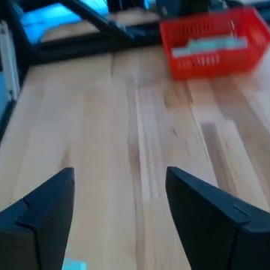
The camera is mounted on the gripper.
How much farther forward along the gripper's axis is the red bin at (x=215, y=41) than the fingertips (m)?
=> 0.364 m.
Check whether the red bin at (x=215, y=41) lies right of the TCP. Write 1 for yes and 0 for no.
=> 1
